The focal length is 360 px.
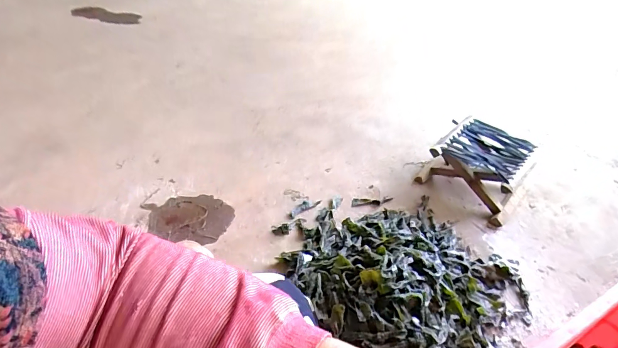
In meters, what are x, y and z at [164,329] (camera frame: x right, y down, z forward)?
(-0.075, 0.081, 0.186)

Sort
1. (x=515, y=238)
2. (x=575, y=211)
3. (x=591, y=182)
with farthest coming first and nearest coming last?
1. (x=591, y=182)
2. (x=575, y=211)
3. (x=515, y=238)

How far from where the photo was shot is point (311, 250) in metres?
0.81

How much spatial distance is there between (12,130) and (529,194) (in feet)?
5.19

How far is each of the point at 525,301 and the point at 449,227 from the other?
232 millimetres

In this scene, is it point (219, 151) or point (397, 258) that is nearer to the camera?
point (397, 258)

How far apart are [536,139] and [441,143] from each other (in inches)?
23.09

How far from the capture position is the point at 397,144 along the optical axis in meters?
1.16

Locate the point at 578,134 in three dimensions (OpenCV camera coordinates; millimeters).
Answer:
(1084, -160, 1434)

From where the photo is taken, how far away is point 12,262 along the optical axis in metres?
0.16

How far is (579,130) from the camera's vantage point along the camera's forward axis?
1446 millimetres

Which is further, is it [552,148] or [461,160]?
[552,148]

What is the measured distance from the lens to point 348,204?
0.96m

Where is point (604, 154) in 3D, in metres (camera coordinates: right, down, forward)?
(1.071, -0.072, 1.294)

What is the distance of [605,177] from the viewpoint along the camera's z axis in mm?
1167

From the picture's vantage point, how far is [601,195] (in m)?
1.10

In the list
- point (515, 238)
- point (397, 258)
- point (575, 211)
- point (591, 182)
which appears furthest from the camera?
point (591, 182)

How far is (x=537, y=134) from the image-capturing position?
4.378ft

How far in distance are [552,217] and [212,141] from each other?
3.370 ft

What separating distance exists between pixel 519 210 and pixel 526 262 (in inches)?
7.42

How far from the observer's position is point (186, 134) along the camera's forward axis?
1.26 metres

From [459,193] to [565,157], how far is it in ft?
1.67
